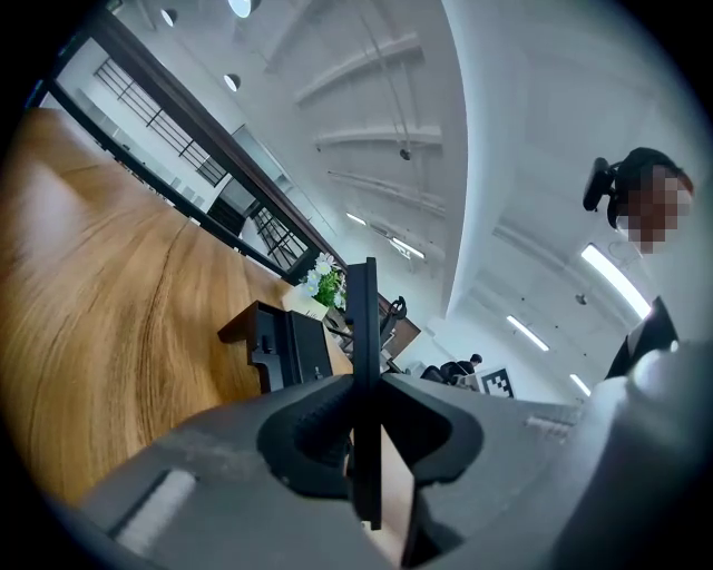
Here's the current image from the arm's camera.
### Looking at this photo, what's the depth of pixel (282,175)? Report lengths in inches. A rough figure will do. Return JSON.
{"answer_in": 159}

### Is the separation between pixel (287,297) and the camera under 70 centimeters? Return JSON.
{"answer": true}

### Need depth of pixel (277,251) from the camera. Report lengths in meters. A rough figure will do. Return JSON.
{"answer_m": 3.41}

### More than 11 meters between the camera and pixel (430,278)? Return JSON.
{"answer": false}

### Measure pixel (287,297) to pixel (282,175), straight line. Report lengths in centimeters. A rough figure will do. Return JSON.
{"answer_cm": 524}

